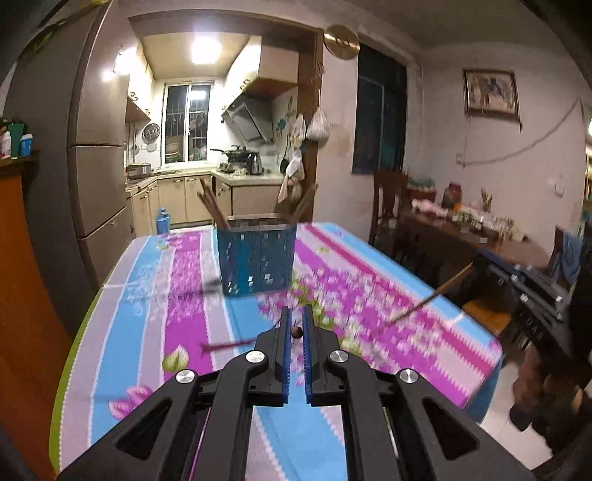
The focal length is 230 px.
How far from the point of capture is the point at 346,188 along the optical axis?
184.0cm

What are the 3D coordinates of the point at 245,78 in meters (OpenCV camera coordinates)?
(-0.480, -1.653, 1.676)

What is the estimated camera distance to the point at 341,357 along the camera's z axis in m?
0.077

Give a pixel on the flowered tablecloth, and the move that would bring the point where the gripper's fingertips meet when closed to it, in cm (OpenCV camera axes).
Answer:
[155,296], offset (-28.8, 5.7, 27.2)

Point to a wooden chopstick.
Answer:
(296, 332)

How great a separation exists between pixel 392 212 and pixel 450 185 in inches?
27.00

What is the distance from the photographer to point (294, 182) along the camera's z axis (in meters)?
1.694

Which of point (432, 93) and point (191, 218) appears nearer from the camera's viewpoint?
point (432, 93)

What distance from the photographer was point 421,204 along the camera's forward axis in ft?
4.310

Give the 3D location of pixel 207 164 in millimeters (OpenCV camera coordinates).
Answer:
(-1373, -1368, 3189)

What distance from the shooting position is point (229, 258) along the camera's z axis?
0.403m

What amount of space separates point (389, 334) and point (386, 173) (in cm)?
193.8

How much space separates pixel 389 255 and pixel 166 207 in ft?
9.297

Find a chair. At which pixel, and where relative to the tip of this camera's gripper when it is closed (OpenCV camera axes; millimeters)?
(389, 200), offset (909, -537, 1913)

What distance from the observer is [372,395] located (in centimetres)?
5.6

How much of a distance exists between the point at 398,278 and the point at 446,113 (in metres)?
2.271

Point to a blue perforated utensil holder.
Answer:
(257,259)

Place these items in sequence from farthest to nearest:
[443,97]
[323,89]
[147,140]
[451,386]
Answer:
1. [147,140]
2. [443,97]
3. [323,89]
4. [451,386]

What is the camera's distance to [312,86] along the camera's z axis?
1393 mm

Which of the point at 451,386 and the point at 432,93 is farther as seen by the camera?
the point at 432,93

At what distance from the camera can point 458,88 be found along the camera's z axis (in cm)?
138.7
